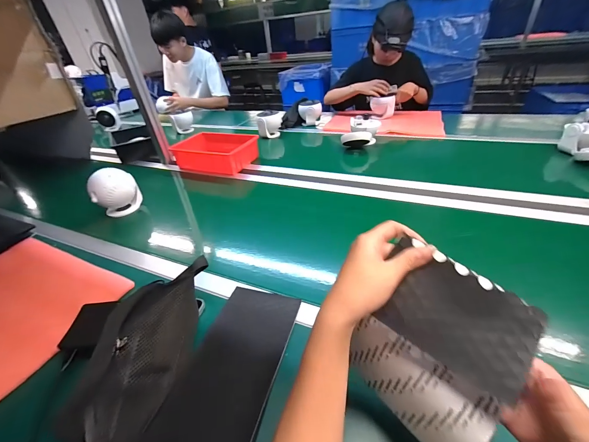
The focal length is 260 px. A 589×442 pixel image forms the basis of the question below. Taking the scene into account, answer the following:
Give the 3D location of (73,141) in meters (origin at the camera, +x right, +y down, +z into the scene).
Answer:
(-0.940, -0.339, 1.128)

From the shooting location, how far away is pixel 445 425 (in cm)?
23.1

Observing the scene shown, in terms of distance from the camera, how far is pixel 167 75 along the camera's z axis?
188.7cm

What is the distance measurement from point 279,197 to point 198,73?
1464mm

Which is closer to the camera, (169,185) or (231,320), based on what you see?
(231,320)

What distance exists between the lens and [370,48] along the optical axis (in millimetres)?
1359

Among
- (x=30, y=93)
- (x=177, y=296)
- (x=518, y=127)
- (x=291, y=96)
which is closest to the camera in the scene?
(x=177, y=296)

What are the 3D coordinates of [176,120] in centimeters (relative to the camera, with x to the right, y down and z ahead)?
(-63.0, -53.8, 141.9)

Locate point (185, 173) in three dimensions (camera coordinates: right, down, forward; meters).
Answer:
(-0.448, -0.197, 1.090)

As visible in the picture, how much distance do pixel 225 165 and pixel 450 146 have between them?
3.478 ft

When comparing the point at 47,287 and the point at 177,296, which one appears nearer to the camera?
the point at 177,296

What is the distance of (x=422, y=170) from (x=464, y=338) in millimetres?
1361

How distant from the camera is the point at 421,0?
183.3cm

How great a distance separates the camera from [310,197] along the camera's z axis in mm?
959

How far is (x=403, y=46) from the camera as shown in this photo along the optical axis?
116.4 centimetres

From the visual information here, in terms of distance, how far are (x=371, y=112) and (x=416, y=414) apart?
4.369 ft

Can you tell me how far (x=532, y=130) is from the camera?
1060mm

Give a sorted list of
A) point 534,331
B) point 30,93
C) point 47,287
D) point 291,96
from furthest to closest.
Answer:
1. point 291,96
2. point 30,93
3. point 47,287
4. point 534,331

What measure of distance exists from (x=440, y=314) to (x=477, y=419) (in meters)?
0.085

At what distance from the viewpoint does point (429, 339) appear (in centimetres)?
23.0

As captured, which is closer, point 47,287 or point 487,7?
point 47,287

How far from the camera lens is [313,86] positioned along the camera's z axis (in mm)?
2294

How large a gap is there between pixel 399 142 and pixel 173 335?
1.412 metres
